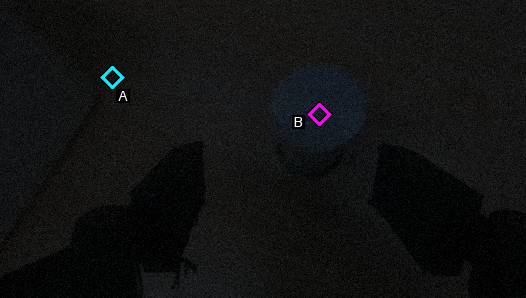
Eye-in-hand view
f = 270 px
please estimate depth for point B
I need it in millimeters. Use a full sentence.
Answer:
The distance from the camera to point B is 111 mm.
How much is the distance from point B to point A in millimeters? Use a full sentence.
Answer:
The estimated distance from point A to point B is 163 mm.
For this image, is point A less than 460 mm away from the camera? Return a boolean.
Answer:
True
